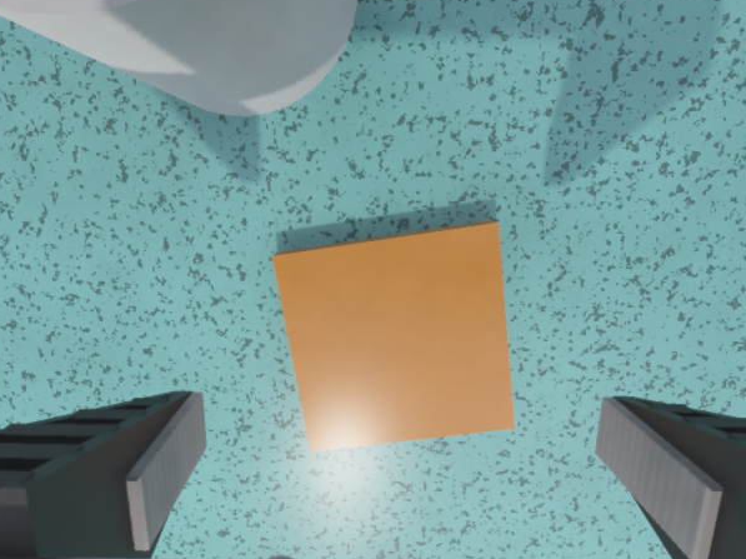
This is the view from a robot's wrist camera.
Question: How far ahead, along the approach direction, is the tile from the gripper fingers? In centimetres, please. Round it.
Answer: 5 cm

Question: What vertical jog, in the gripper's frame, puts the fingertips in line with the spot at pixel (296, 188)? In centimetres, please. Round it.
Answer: 5 cm up

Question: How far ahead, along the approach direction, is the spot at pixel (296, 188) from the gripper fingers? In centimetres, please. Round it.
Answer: 6 cm

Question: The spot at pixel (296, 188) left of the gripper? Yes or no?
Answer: yes

